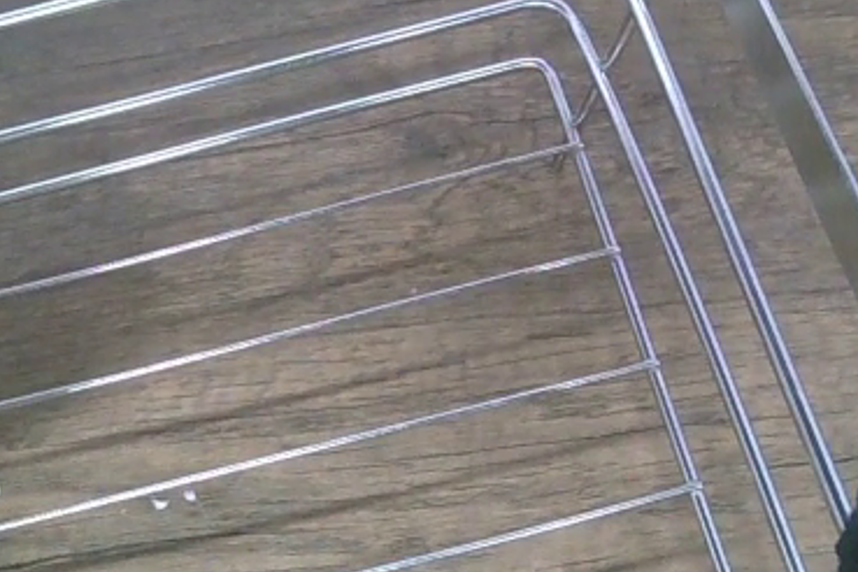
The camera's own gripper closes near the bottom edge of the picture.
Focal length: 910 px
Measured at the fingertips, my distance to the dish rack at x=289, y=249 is 17 centimetres.
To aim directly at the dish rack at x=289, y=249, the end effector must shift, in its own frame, down.
